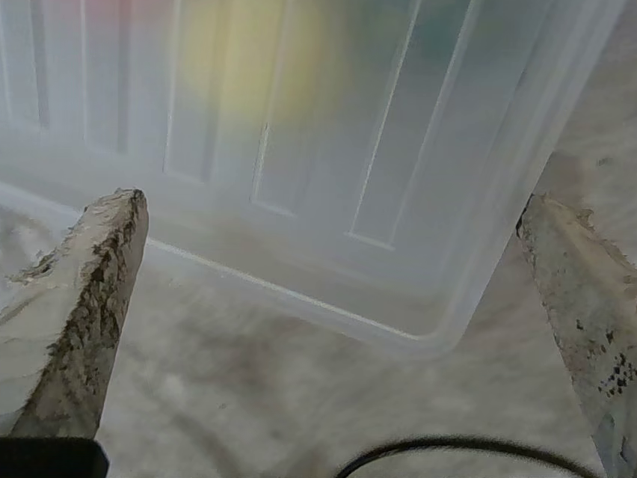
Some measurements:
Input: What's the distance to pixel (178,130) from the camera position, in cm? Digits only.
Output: 24.6
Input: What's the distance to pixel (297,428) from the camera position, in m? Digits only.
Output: 0.348
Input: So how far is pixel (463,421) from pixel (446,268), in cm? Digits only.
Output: 11.3
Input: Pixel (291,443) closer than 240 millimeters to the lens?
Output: No.
